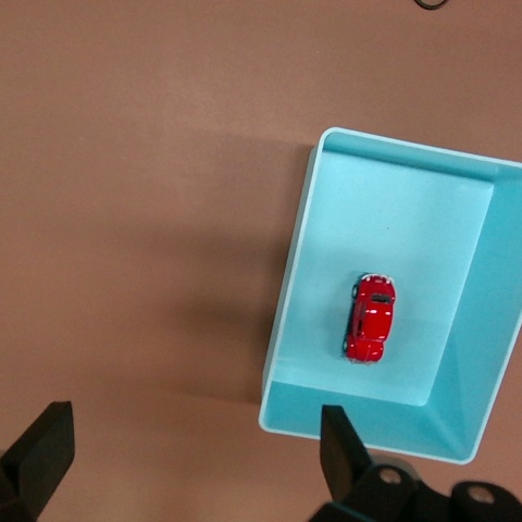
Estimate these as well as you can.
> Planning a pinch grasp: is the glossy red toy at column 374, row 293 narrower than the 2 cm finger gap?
No.
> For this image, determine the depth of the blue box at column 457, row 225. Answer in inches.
About 19.5 in.
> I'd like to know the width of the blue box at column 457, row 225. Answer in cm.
About 24.0 cm.
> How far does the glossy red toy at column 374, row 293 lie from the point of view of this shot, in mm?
About 470 mm.
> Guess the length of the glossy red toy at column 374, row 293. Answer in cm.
About 10.1 cm.
